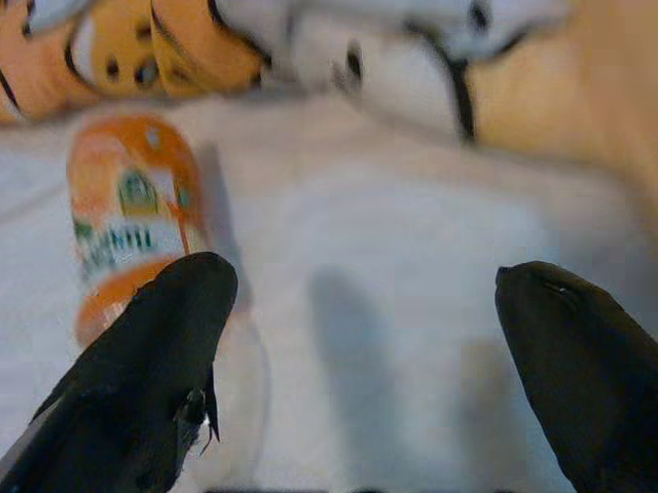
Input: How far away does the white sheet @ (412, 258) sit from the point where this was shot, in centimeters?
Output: 14.3 centimeters
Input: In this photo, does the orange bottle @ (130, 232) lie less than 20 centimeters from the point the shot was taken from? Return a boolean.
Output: True
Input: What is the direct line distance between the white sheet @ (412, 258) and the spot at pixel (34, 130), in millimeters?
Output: 298 millimeters
